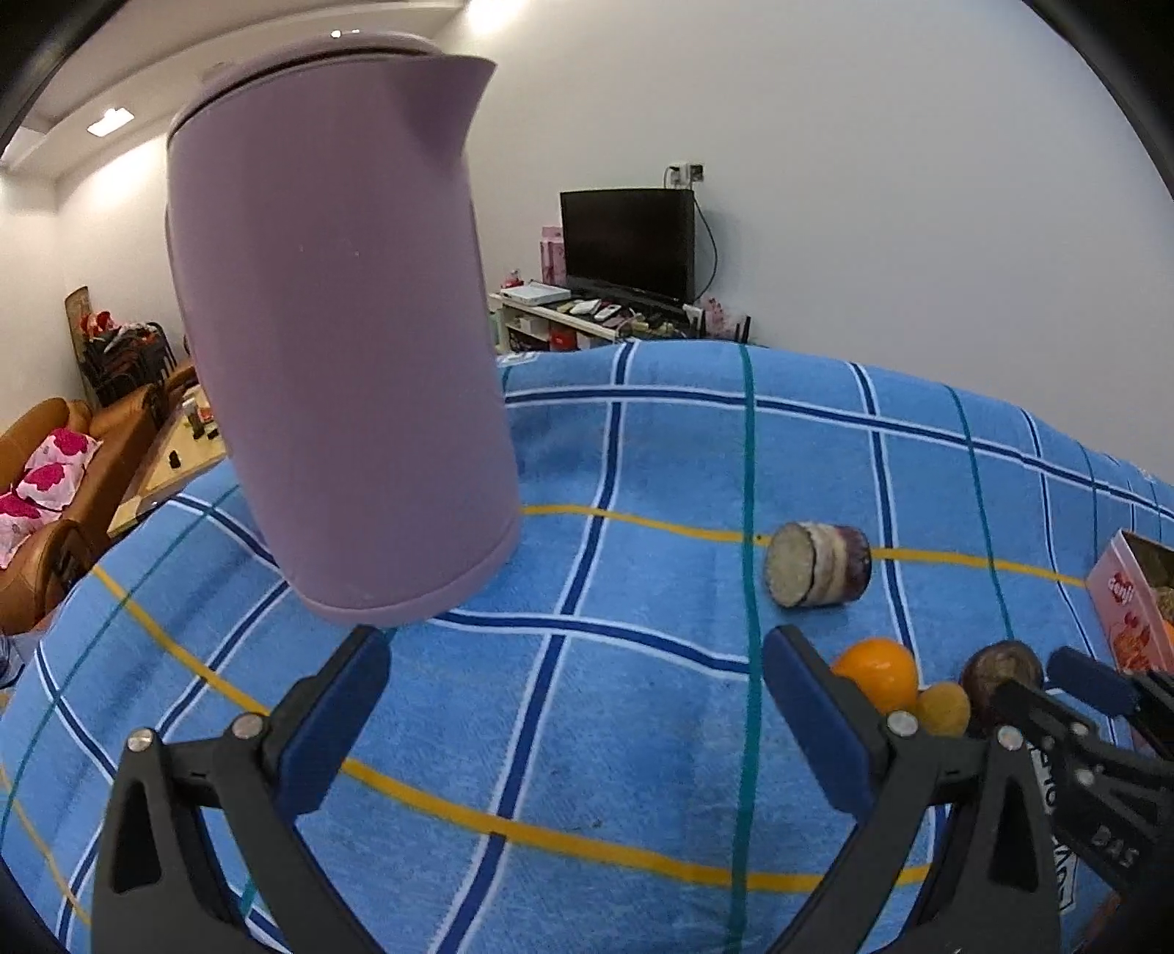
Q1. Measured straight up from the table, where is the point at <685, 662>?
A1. 0.000m

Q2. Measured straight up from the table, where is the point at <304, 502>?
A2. 0.045m

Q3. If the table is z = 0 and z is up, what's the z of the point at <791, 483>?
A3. 0.022m

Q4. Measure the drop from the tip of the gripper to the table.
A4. 0.033m

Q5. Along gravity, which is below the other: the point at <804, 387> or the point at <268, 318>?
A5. the point at <804, 387>

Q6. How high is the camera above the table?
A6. 0.138m

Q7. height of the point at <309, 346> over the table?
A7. 0.102m

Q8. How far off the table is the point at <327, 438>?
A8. 0.070m

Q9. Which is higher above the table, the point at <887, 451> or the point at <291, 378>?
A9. the point at <291, 378>

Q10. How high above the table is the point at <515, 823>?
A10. 0.000m

